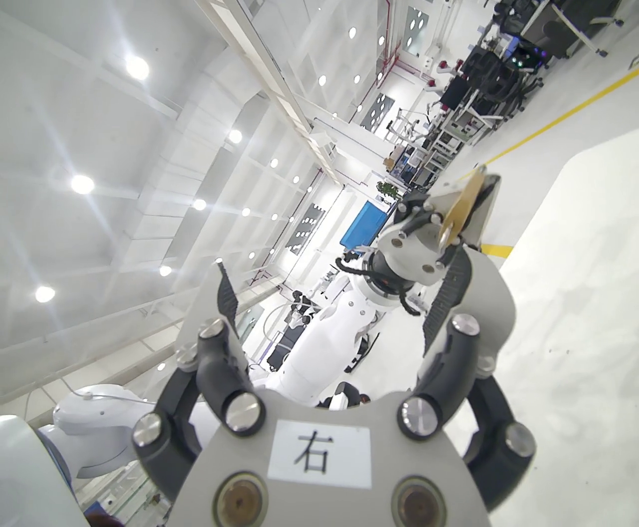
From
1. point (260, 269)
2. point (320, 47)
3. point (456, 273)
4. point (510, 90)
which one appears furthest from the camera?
point (260, 269)

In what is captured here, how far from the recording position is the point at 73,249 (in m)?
2.624

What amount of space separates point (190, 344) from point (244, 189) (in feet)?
16.503

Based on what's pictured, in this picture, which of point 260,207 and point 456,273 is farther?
point 260,207

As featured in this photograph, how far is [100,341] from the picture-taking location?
348.0 centimetres

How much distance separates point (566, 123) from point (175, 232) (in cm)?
495.6

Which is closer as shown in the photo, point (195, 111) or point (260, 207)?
point (195, 111)

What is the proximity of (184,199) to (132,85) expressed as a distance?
1606 mm

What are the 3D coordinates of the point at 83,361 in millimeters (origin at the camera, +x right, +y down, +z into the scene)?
(-3777, 1775, 3337)

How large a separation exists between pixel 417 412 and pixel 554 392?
31.5cm

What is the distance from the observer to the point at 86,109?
208.4cm

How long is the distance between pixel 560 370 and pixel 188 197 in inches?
166.20

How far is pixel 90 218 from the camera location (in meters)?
2.640

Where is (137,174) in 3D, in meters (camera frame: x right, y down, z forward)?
(-2.357, -0.914, 2.851)

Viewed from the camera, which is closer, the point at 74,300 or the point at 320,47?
the point at 74,300

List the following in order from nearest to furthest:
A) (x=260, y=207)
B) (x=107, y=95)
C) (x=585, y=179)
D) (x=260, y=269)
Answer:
(x=585, y=179) < (x=107, y=95) < (x=260, y=207) < (x=260, y=269)

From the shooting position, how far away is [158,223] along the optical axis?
3.420 m

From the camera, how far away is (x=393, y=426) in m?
0.055

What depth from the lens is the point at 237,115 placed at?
11.602 ft

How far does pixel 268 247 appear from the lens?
6664 mm

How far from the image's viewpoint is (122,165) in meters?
2.652

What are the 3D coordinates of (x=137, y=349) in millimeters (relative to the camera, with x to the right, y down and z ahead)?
(-3284, 1778, 3907)

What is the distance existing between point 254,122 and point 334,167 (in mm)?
2838
